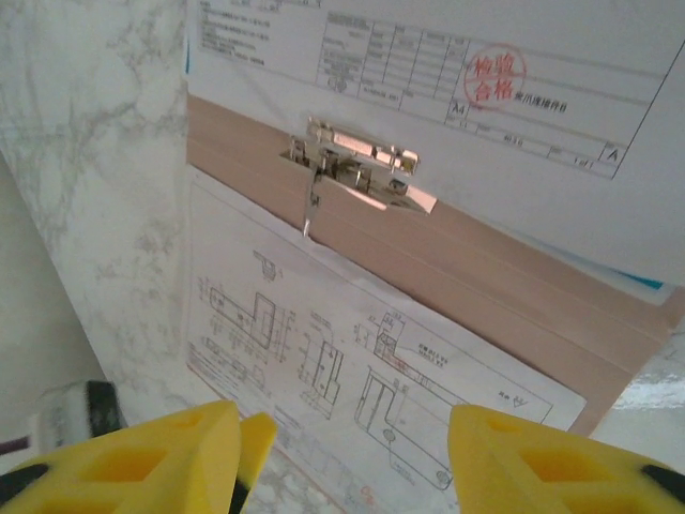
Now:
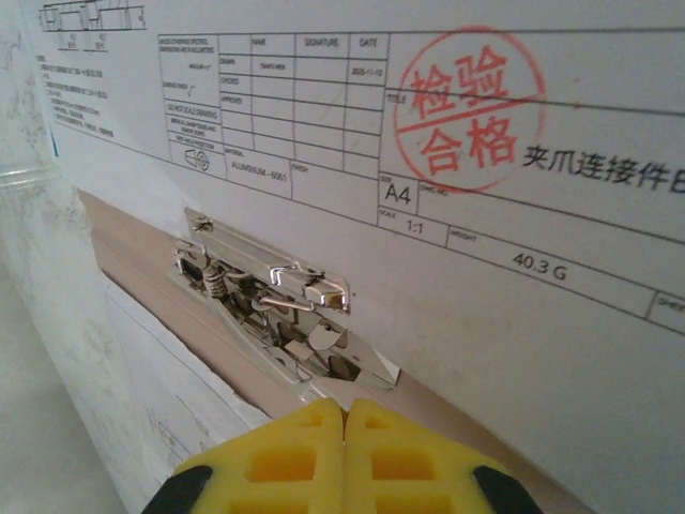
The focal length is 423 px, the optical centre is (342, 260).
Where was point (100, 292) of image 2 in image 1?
[179, 186]
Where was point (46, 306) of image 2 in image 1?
[85, 230]
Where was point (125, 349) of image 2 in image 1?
[196, 233]
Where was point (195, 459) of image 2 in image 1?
on the gripper
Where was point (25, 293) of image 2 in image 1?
[50, 228]
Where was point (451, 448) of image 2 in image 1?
on the gripper
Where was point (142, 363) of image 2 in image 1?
[216, 238]
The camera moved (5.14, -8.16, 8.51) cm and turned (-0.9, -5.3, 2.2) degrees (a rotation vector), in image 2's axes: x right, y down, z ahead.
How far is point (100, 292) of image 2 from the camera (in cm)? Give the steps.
In image 1: (179, 186)
Lens distortion: small
Without the rotation = (179, 186) rotated by (0.9, 5.3, -2.2) degrees = (219, 187)
Shift in x = 219 - 100 = 119 px
Pixels from centre = 219 - 342 = -123 px
Depth = (focal length × move right - pixels from centre × move ahead) / shift = (423 × 5.14 - (-123) × 8.51) / 119 = (2174.22 - (-1046.73)) / 119 = 3220.95 / 119 = 27.1 cm
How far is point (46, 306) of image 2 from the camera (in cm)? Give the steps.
In image 1: (85, 230)
Lens distortion: small
Without the rotation = (85, 230) rotated by (0.9, 5.3, -2.2) degrees = (135, 234)
Shift in x = 135 - 46 = 89 px
Pixels from centre = 135 - 342 = -207 px
Depth = (focal length × move right - pixels from centre × move ahead) / shift = (423 × 5.14 - (-207) × 8.51) / 89 = (2174.22 - (-1761.57)) / 89 = 3935.79 / 89 = 44.2 cm
